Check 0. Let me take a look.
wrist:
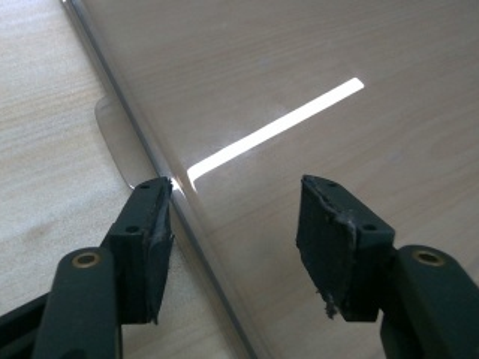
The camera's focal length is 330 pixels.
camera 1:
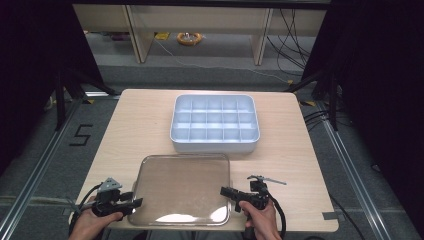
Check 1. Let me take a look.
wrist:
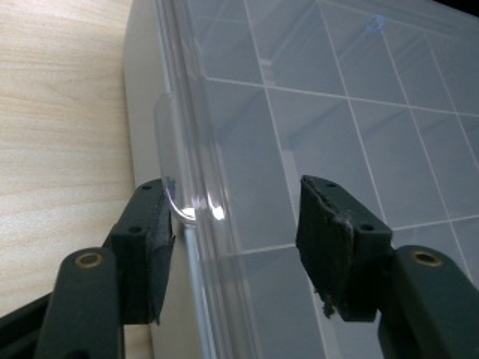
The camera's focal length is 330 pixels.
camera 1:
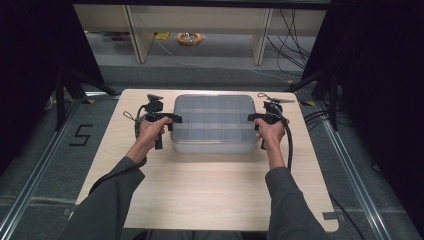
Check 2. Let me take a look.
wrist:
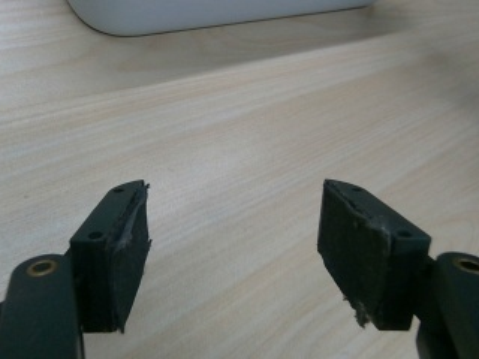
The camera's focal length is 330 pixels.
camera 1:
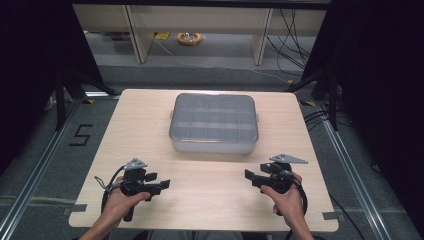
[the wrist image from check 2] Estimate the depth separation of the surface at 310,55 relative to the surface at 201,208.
The surface at 310,55 is farther from the camera than the surface at 201,208 by 9.4 centimetres.
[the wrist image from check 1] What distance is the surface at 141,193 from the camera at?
The camera is separated from the surface at 141,193 by 8.9 centimetres.
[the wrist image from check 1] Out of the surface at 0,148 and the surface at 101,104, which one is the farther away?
Of the surface at 0,148 and the surface at 101,104, the camera is farther from the surface at 101,104.
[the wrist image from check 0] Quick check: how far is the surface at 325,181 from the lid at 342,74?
Between the surface at 325,181 and the lid at 342,74, the distance is 12.7 centimetres.
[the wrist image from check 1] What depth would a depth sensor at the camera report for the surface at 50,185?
In camera coordinates, the surface at 50,185 has a depth of 15.3 centimetres.
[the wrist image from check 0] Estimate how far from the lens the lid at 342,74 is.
Relative to the camera, the lid at 342,74 sits at a depth of 20.1 centimetres.
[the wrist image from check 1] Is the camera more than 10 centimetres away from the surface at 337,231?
No.
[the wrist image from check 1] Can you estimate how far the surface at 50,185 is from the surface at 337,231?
The actual distance between the surface at 337,231 and the surface at 50,185 is close to 13.9 centimetres.
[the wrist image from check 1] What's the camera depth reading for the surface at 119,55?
The depth of the surface at 119,55 is 19.5 centimetres.
